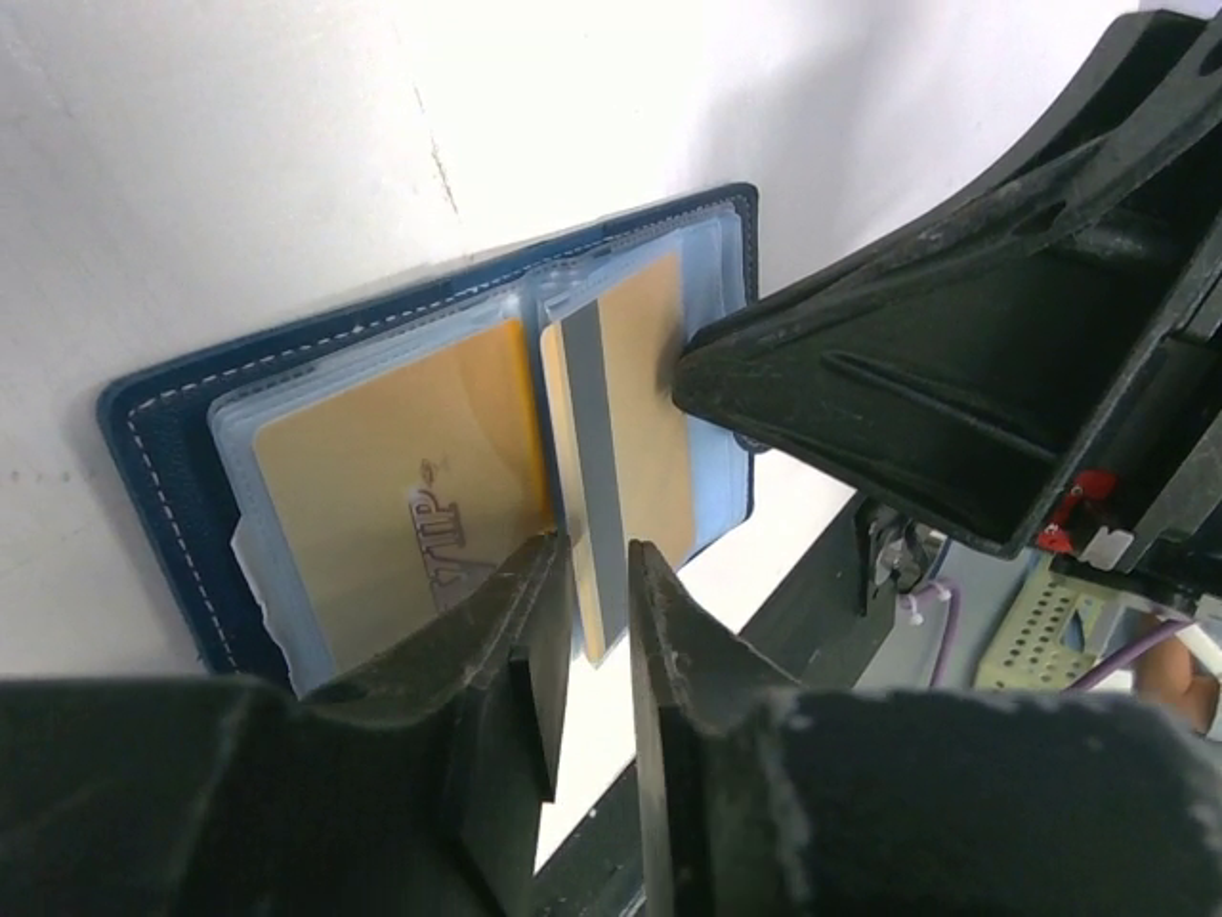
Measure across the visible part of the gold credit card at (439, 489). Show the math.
Actual span ≈ 5.3 cm
Edge pixels: (292, 552), (540, 446)
Span in the image = √((540 - 292)² + (552 - 446)²) = 270 px
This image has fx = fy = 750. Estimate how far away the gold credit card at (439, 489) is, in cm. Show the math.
Depth = focal length · actual span / span in the image = 750 · 5.3 / 270 = 14.7 cm
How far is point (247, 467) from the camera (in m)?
0.112
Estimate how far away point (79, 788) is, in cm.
3.1
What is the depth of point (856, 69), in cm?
22.0
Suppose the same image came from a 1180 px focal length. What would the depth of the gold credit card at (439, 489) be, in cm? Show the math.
Depth = focal length · actual span / span in the image = 1180 · 5.3 / 270 = 23.2 cm
